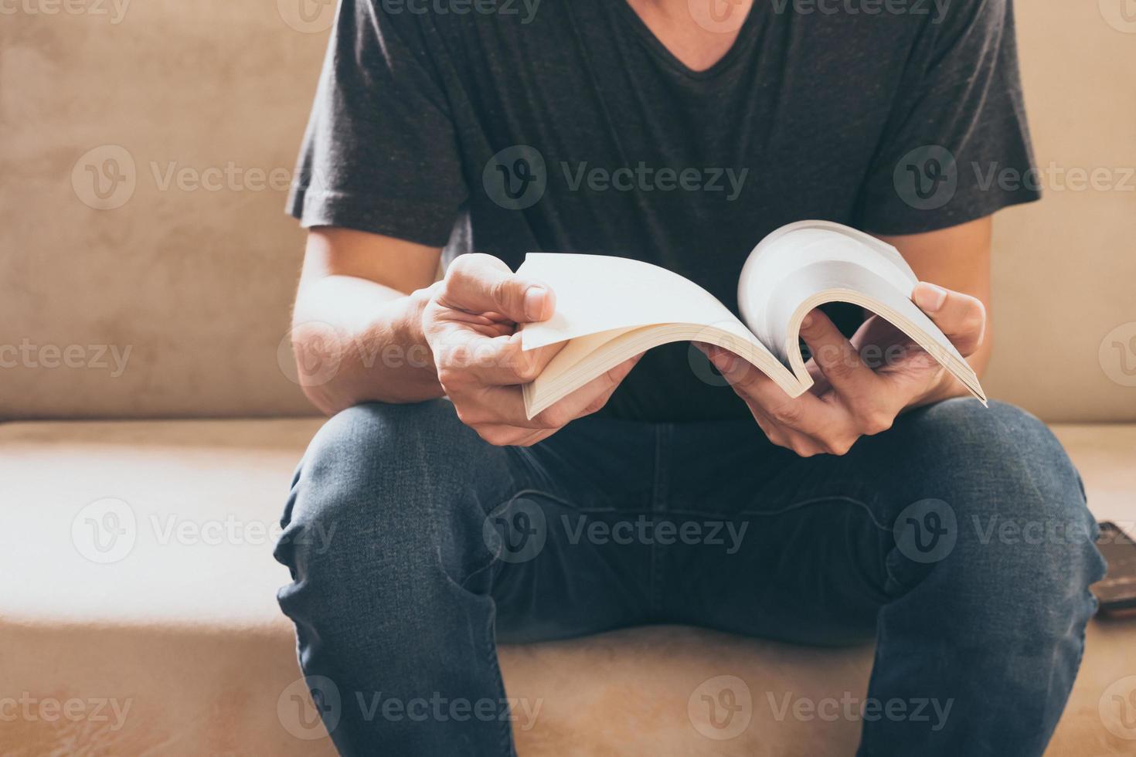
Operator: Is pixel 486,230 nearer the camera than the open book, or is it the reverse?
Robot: The open book
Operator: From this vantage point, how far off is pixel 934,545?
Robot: Approximately 1042 mm
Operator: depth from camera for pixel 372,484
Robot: Approximately 1021 mm
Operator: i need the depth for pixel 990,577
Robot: Approximately 1014 mm
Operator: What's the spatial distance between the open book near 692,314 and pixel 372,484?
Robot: Approximately 252 mm
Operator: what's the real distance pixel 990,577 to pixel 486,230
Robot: Approximately 514 mm
